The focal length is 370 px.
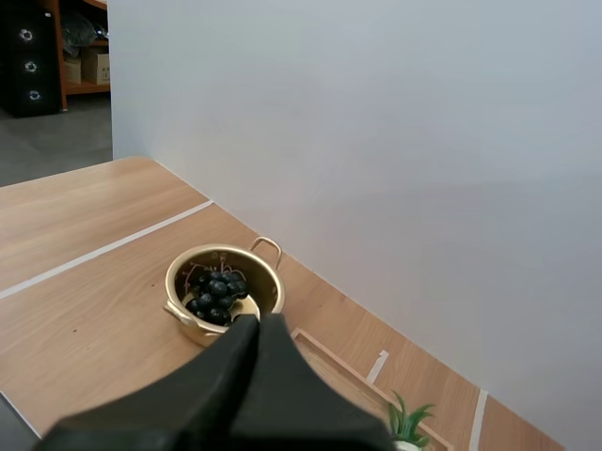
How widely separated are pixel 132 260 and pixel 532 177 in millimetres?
584

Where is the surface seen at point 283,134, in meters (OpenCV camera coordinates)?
(-0.033, -0.160, 0.616)

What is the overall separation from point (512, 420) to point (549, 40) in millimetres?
532

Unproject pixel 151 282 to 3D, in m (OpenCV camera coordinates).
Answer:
(-0.234, 0.083, 0.562)

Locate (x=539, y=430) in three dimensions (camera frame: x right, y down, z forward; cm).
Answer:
(36.7, 31.4, 56.1)

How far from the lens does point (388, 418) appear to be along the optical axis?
489 millimetres

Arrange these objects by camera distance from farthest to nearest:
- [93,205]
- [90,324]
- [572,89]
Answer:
[93,205]
[90,324]
[572,89]

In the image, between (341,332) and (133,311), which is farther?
(341,332)

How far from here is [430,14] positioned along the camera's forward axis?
1.427 feet

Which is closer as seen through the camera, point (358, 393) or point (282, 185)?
point (358, 393)

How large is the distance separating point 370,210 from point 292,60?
262 millimetres

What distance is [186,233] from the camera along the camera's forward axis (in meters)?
0.67

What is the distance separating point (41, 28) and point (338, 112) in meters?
2.00

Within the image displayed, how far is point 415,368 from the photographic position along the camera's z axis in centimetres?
58.6

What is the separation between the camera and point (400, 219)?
0.56 meters

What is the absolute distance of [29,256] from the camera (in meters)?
0.53

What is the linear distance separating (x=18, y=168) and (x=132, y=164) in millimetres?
1309

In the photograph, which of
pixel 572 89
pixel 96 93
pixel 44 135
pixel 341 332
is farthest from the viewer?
pixel 96 93

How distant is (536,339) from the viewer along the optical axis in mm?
515

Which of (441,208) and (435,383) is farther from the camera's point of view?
(435,383)

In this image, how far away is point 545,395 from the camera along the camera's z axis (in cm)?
53.8

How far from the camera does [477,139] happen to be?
0.46 meters

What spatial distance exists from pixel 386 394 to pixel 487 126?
0.39 m
